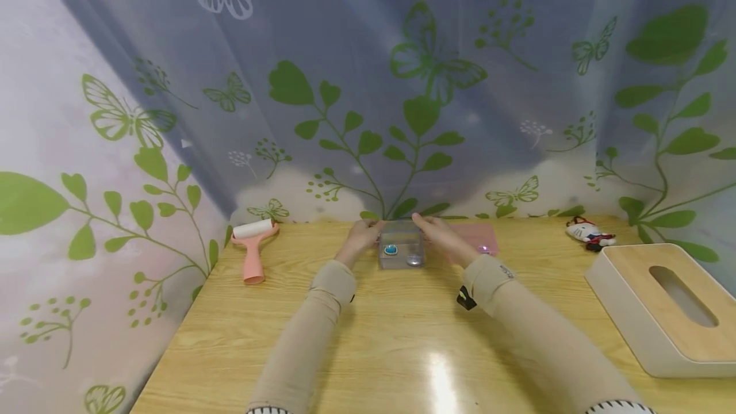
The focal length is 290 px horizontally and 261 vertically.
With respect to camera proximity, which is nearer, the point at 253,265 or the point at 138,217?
the point at 138,217

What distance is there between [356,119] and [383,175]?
15.5cm

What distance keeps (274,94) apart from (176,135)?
278mm

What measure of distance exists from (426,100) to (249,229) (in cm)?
55.5

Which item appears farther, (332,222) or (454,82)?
(332,222)

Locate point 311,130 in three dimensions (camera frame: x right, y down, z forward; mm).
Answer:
(-111, -167, 565)

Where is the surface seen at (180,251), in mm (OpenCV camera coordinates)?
(-399, 105, 616)

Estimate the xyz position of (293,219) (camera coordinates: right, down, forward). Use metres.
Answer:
(-0.206, 0.038, 0.800)

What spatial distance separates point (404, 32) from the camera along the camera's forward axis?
17.02 inches

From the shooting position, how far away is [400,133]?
0.544 metres

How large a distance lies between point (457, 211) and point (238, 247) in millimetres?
583

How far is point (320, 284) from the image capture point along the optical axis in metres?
0.468

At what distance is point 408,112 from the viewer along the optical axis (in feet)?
1.675

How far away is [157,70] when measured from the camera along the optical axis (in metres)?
0.522

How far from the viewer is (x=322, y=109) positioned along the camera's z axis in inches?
20.75

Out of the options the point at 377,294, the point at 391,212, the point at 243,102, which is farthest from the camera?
the point at 391,212

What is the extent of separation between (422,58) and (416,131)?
5.21 inches

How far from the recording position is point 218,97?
540 mm

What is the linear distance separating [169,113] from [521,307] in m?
0.738

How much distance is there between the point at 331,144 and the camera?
58.7 cm

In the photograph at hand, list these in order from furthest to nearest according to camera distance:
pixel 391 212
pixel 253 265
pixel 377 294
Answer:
pixel 391 212 > pixel 253 265 > pixel 377 294

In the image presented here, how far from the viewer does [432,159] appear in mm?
594

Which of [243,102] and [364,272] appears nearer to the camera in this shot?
[243,102]
